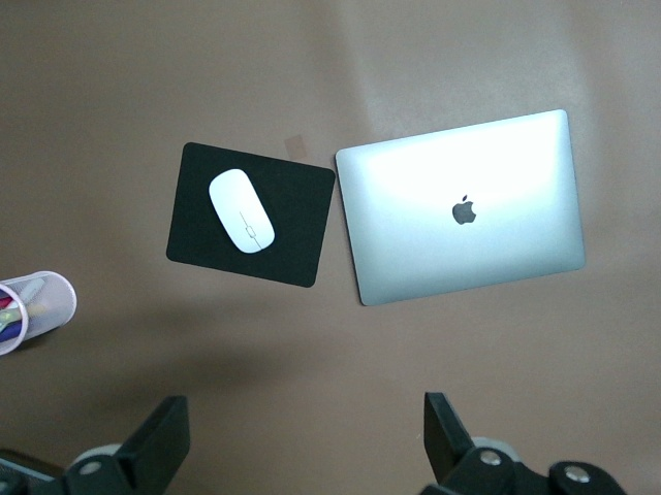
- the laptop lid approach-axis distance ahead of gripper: 14.5 inches
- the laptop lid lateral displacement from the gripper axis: Right: 7.0 inches
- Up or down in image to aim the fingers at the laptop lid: Up
